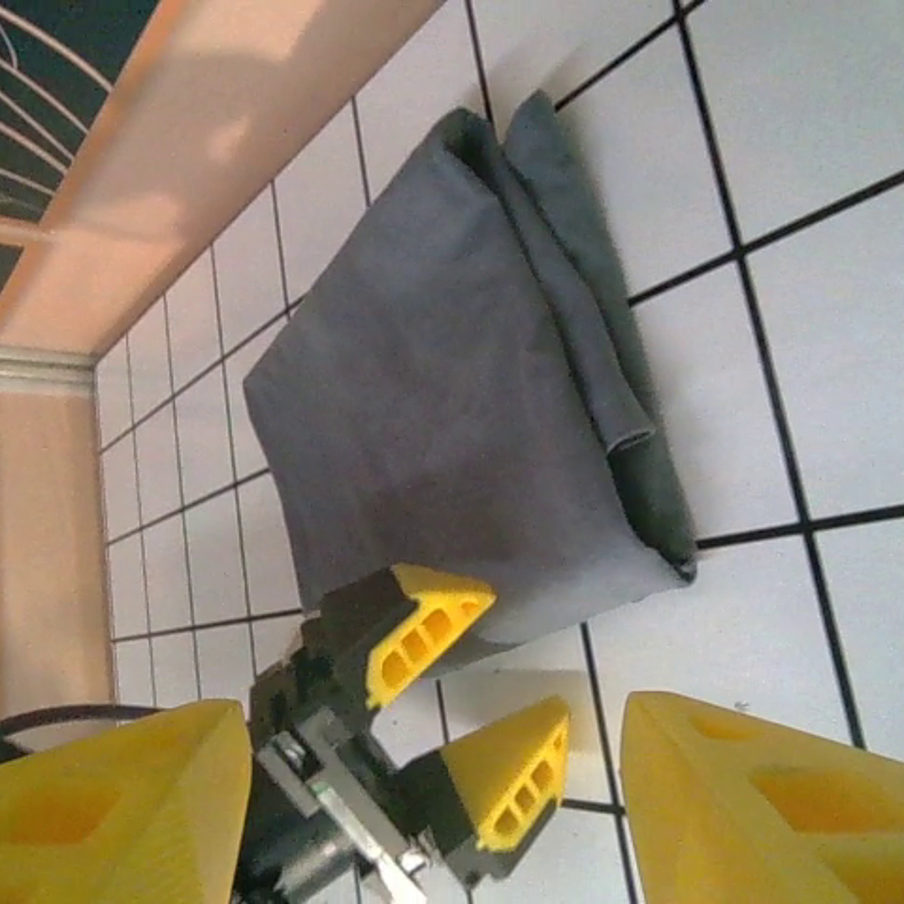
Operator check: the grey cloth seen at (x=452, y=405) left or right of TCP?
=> right
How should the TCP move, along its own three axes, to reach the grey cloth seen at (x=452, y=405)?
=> Right 13 mm / down 54 mm / forward 239 mm
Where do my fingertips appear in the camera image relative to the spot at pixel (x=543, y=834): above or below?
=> Above
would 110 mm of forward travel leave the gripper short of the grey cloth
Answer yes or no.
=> Yes
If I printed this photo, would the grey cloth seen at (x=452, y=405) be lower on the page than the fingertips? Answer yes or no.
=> No
